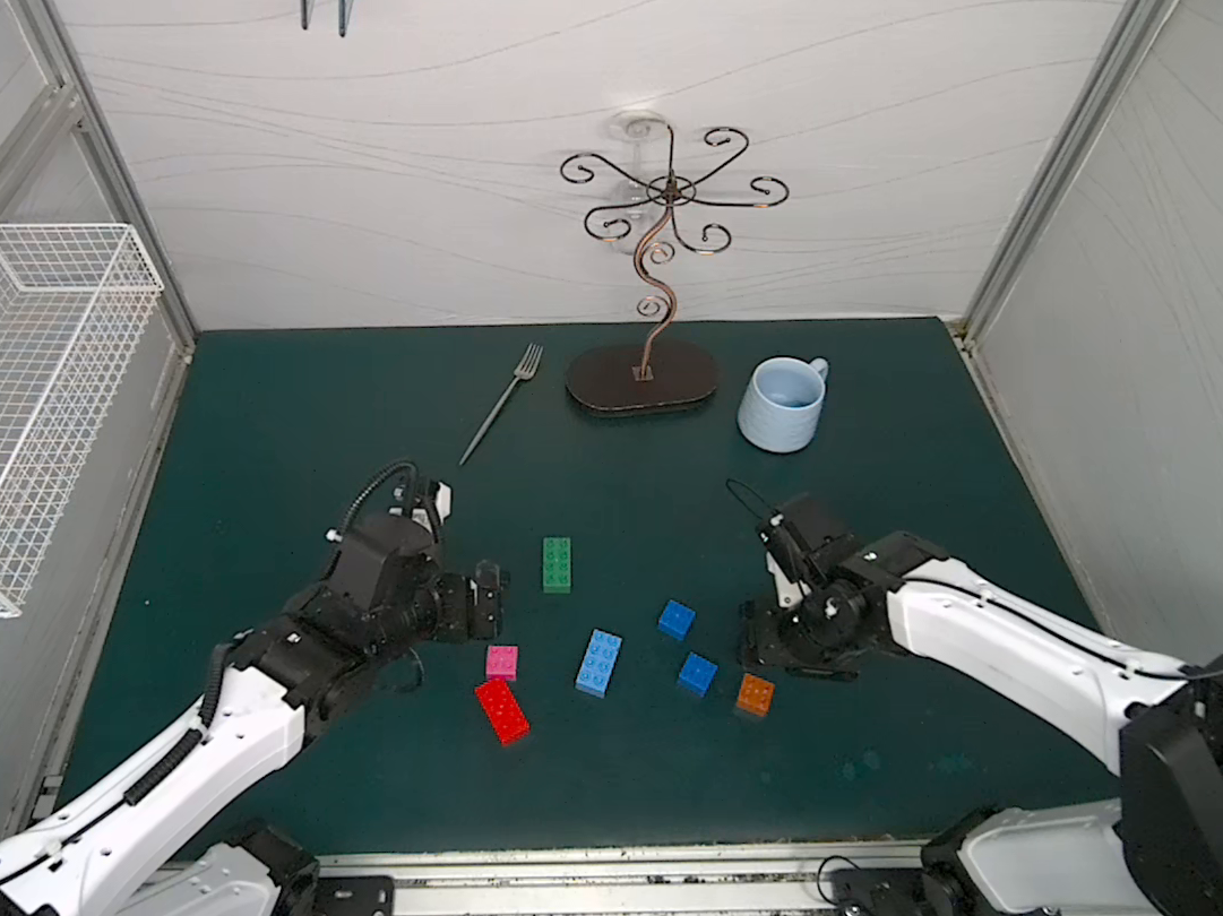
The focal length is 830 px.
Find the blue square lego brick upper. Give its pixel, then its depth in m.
(677, 619), 0.926 m
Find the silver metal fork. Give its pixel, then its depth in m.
(530, 362), 1.193 m
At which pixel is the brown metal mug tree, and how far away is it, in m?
(625, 378), 1.168 m
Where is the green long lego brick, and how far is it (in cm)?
(556, 551), 98.4 cm
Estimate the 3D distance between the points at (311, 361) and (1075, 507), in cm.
105.3
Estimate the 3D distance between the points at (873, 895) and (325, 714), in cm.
54.4
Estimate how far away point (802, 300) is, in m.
1.210
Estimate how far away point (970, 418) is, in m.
1.150
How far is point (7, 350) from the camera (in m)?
0.769
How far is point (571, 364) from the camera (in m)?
1.173
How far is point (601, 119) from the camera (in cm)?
99.9
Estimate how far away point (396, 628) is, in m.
0.665
